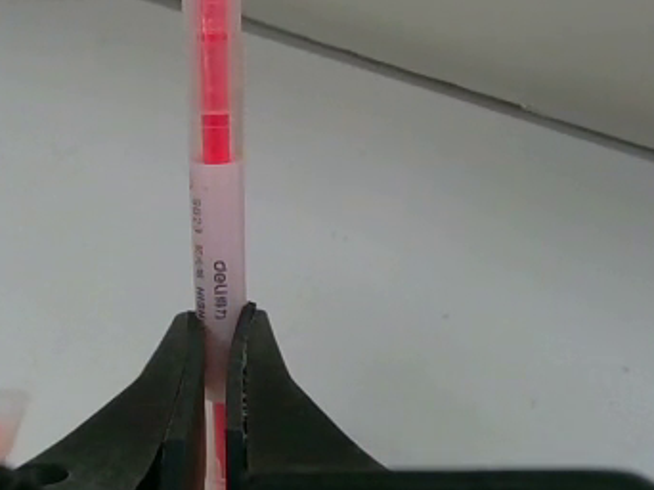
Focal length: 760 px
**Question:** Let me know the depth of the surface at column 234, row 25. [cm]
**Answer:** 12.5 centimeters

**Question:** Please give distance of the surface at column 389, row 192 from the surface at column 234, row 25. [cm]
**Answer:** 33.7 centimeters

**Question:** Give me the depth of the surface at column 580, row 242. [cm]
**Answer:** 42.4 centimeters

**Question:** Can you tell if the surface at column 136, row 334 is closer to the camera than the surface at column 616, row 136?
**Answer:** yep

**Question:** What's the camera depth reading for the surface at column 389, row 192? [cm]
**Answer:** 45.8 centimeters

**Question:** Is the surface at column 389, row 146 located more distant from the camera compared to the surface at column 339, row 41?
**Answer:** nope

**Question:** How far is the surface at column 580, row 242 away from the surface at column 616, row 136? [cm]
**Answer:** 10.6 centimeters

